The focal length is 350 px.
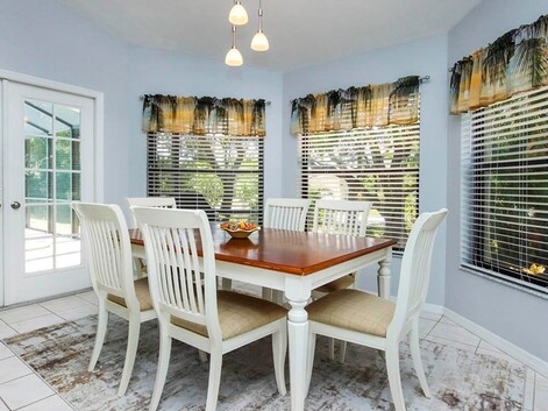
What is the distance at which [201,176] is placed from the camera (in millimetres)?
4039

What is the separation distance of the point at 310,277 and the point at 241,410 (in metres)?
0.78

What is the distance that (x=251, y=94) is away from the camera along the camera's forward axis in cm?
413

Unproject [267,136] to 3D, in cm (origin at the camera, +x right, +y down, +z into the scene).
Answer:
(-8, -84, 419)

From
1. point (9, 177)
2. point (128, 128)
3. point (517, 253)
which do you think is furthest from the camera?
point (128, 128)

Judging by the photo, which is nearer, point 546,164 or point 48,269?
point 546,164

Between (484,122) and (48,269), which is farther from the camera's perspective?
(48,269)

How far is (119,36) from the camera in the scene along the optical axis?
350 centimetres

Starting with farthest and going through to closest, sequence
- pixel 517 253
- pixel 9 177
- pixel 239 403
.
pixel 9 177
pixel 517 253
pixel 239 403

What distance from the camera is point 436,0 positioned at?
2583 millimetres

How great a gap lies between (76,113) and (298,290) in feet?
9.98

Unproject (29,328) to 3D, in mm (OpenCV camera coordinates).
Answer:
(-1792, 900, 2596)

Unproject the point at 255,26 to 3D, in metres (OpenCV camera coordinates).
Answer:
(-0.17, -1.64, 3.09)

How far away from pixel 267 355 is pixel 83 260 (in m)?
2.26

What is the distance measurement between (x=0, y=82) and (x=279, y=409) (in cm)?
324

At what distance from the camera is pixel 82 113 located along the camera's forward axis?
337cm

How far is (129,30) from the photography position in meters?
3.34

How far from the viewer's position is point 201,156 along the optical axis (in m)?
4.02

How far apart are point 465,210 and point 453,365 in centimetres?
125

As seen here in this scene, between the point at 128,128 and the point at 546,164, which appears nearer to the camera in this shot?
the point at 546,164

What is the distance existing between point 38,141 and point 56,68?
683 millimetres

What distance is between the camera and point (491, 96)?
232cm

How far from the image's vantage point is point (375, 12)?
280 cm
